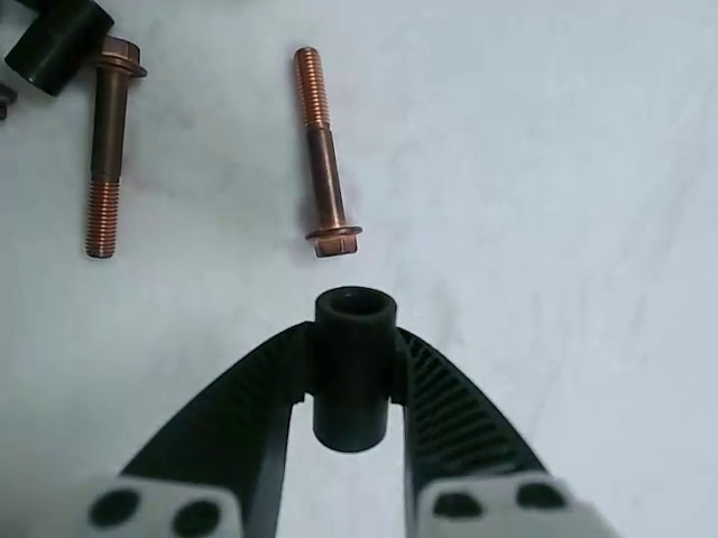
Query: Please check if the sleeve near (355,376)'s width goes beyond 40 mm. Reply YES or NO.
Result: NO
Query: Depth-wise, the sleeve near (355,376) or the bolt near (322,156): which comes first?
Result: sleeve
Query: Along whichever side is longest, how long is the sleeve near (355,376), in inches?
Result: 1.7
